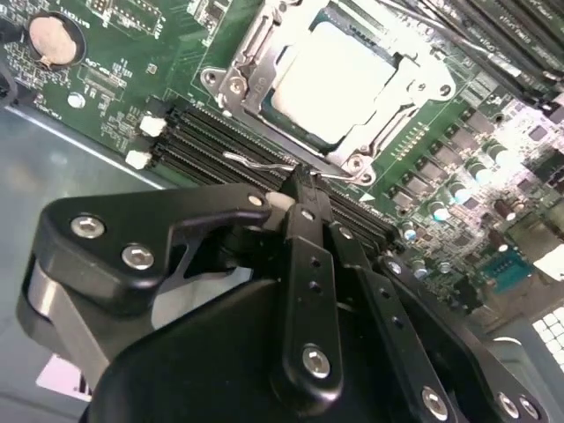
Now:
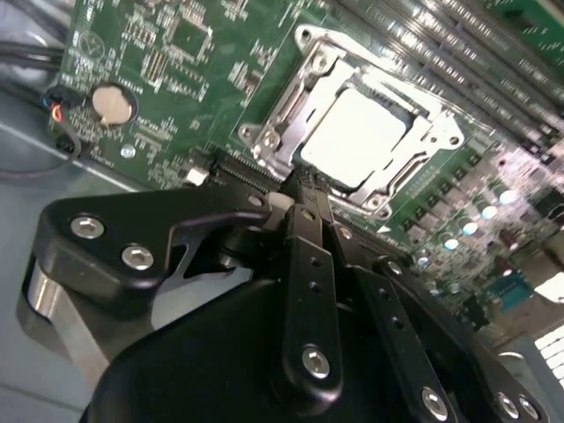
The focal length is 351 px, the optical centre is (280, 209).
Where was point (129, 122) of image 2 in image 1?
[75, 63]
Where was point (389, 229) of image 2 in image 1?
[372, 197]
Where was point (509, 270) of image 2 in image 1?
[505, 246]
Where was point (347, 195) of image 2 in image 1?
[325, 154]
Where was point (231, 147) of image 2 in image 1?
[193, 96]
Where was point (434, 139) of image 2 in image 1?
[422, 87]
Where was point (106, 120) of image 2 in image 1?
[46, 59]
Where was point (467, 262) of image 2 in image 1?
[459, 237]
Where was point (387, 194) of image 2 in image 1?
[370, 154]
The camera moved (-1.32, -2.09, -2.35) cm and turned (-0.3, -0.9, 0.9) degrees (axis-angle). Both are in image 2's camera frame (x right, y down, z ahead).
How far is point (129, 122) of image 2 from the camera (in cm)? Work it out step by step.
In image 1: (75, 63)
Lens distortion: small
Corrected for the turn = (75, 63) rotated by (0.3, 0.9, -0.9) degrees = (80, 65)
Shift in y = 65 - 122 = -57 px
Pixels from centre = 65 - 209 = -144 px
Depth = (focal length * move down - pixels from centre * move ahead) / shift = (351 * (-2.09) - (-144) * (-2.35)) / (-57) = (-733.59 - 338.4) / (-57) = -1071.99 / (-57) = 18.8 cm
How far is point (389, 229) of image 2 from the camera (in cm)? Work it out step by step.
In image 1: (372, 197)
Lens distortion: small
Corrected for the turn = (372, 197) rotated by (0.3, 0.9, -0.9) degrees = (378, 194)
Shift in y = 194 - 229 = -35 px
Pixels from centre = 194 - 209 = -15 px
Depth = (focal length * move down - pixels from centre * move ahead) / shift = (351 * (-2.09) - (-15) * (-2.35)) / (-35) = (-733.59 - 35.25) / (-35) = -768.84 / (-35) = 22.0 cm
